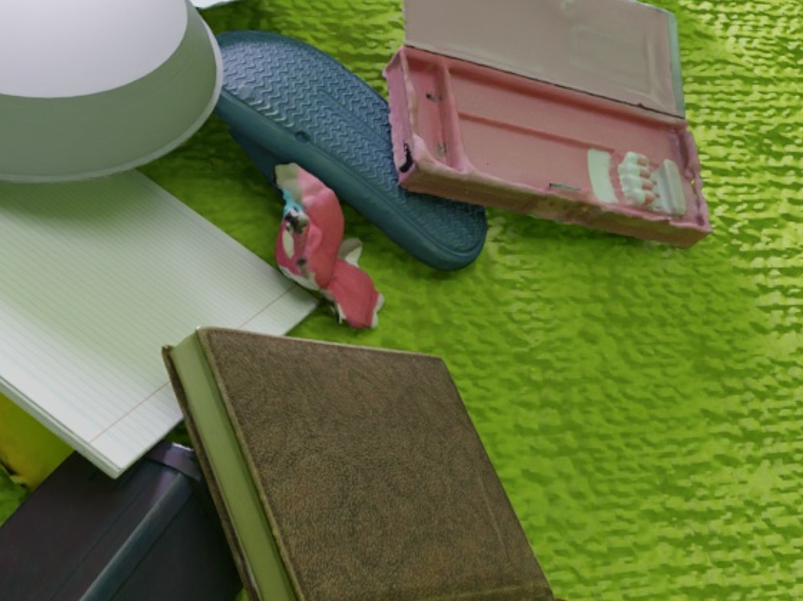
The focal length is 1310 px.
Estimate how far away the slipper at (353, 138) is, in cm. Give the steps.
Edge pixels: (223, 78), (486, 218)
True span across the view ≈ 18.2 cm
Span in the image = √((486 - 223)² + (218 - 78)²) = 298 px
Distance = focal length · true span / span in the image = 1310 · 18.2 / 298 = 80.0 cm
